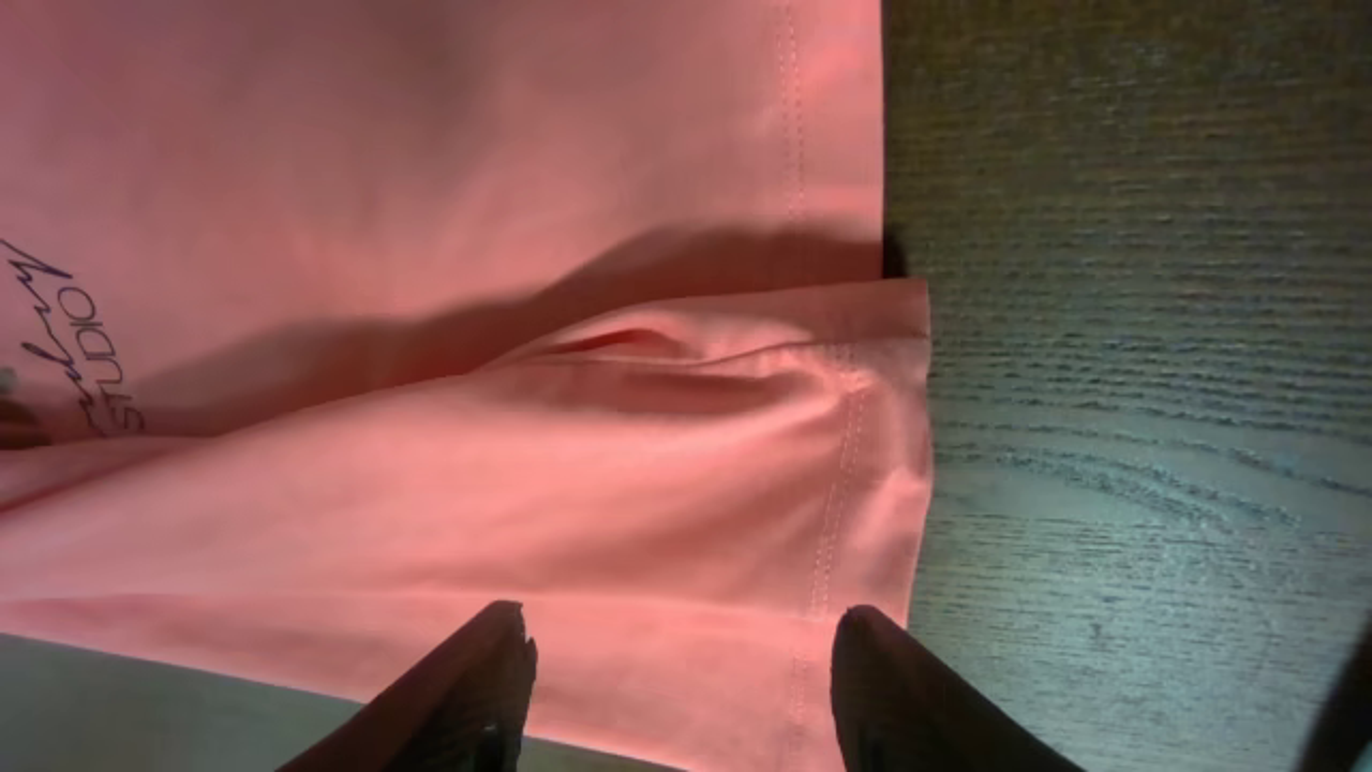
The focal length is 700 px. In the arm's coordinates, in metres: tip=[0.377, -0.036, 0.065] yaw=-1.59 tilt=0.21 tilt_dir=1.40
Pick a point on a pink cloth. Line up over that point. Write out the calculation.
Pink cloth: pixel (479, 350)
Going straight down, the gripper lands at: (737, 447)
Error right in the picture ~ -0.064 m
Error up in the picture ~ 0.013 m
Picture right, in the arm's axes = (cos(yaw), sin(yaw)) = (cos(-1.59), sin(-1.59)) = (-0.019, -1.000)
Picture up, in the arm's axes = (-sin(yaw), cos(yaw)) = (1.000, -0.019)
Move = error right * picture right + error up * picture up = -0.064 * (-0.019, -1.000) + 0.013 * (1.000, -0.019) = (0.014, 0.064) m
Goal = tip + move = (0.377, -0.036) + (0.014, 0.064) = (0.391, 0.028) m
Length of the move = sqrt(0.014**2 + 0.064**2) = 0.066 m
Lined up before the move (within 0.02 m)? 0.066 >= 0.02, so no
